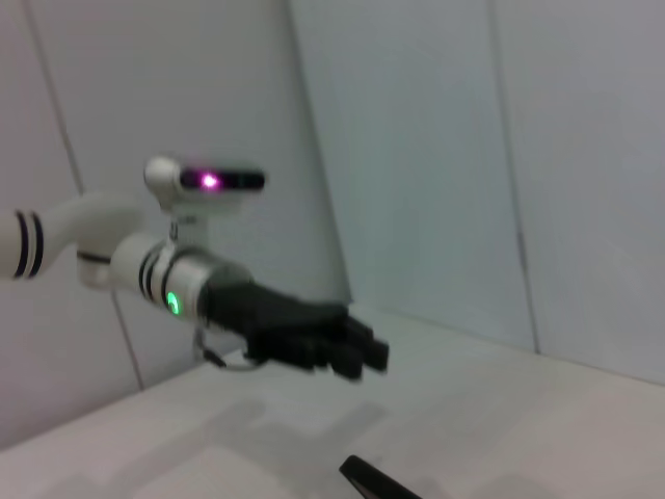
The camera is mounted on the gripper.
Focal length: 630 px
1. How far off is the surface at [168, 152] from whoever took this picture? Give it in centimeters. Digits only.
91.2
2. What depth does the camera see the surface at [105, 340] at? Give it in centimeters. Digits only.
89.4
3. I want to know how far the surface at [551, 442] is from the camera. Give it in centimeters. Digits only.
59.5
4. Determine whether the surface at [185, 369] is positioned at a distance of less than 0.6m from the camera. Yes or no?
no
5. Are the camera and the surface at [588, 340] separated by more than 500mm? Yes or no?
yes
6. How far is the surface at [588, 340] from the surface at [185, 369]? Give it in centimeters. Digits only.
58.6
